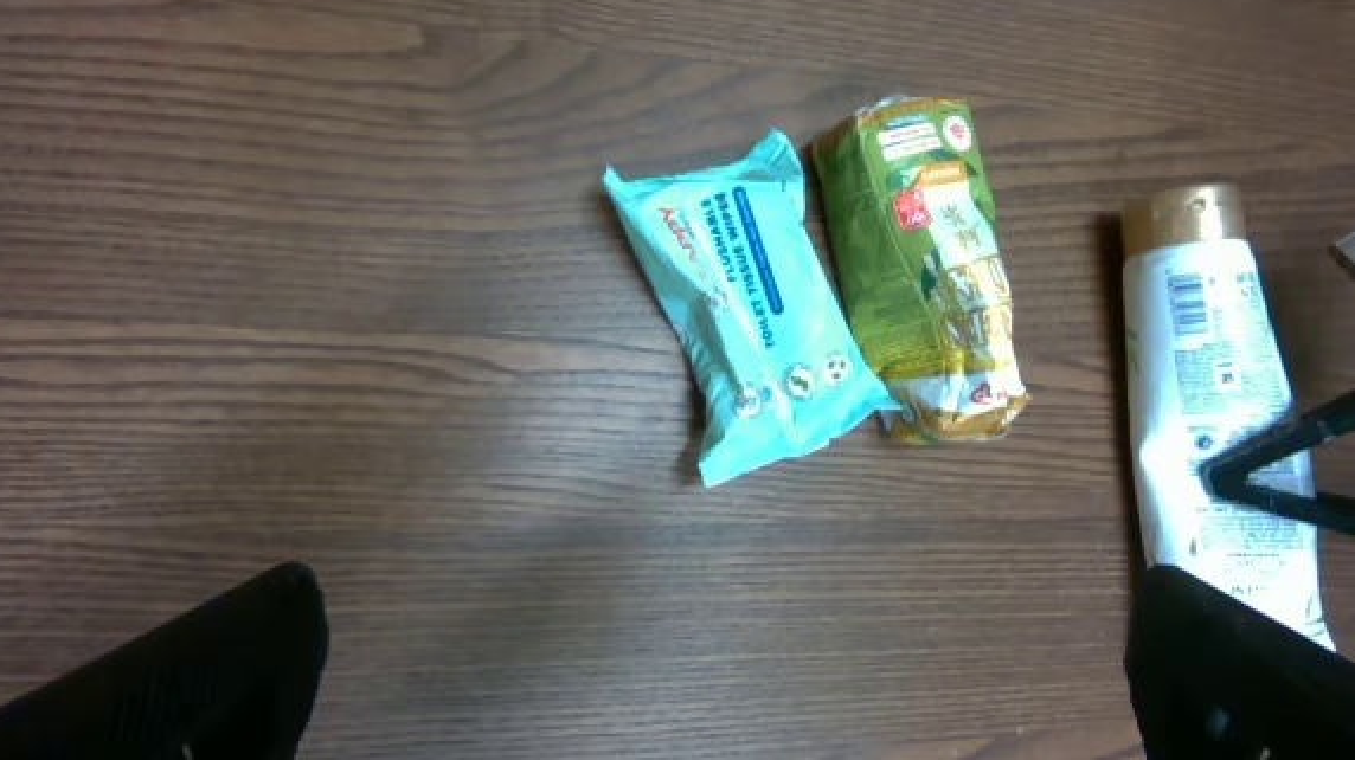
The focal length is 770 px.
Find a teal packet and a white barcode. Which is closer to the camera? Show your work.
Teal packet: at (792, 389), depth ~ 28.6 cm
White barcode: at (1187, 285), depth ~ 32.5 cm
Compare the depths: 28.6 < 32.5
Closer: teal packet
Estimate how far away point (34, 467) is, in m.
0.252
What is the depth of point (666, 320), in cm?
31.0
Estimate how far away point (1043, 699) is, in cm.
32.9
